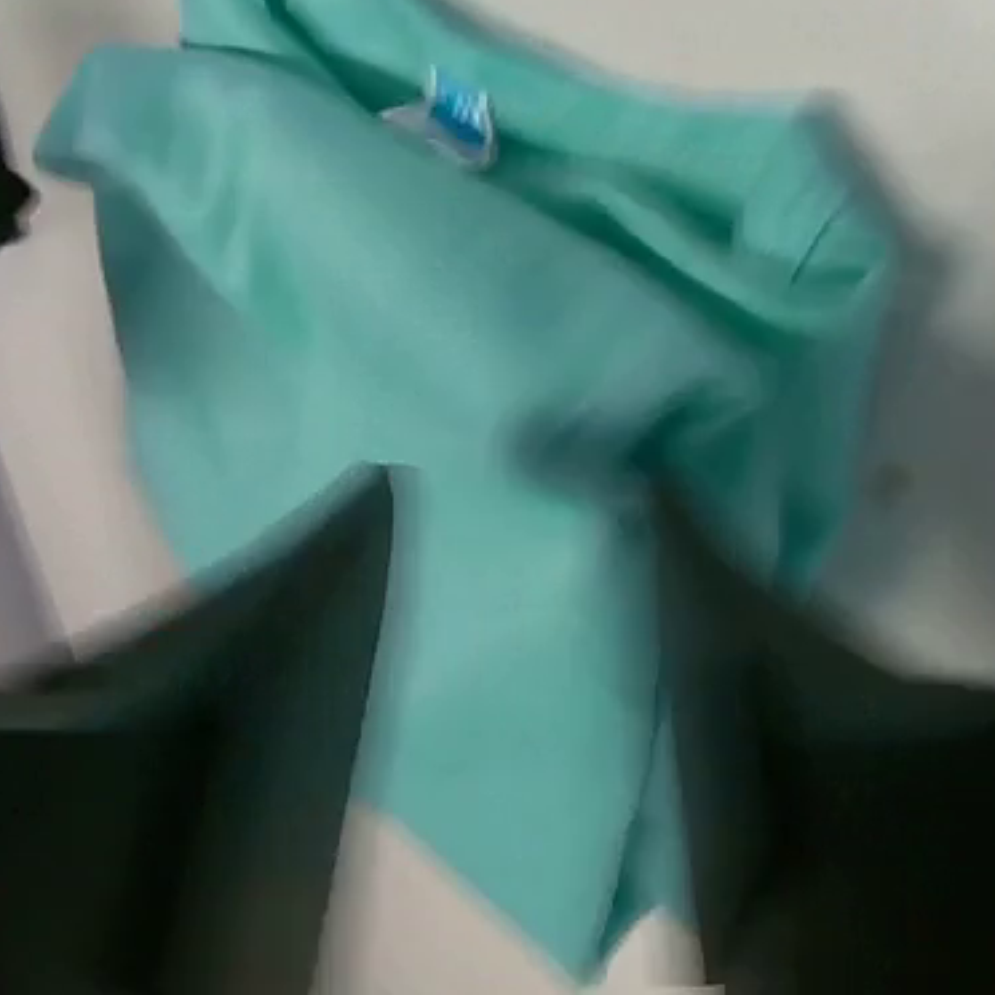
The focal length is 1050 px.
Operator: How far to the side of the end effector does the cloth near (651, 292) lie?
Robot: Right: 0.020 meters.
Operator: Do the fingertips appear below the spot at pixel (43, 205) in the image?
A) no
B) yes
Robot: B)
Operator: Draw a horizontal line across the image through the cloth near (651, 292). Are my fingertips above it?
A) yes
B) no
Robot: B)
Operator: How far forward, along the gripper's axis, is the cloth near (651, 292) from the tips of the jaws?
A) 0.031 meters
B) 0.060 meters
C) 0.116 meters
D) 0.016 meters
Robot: A)
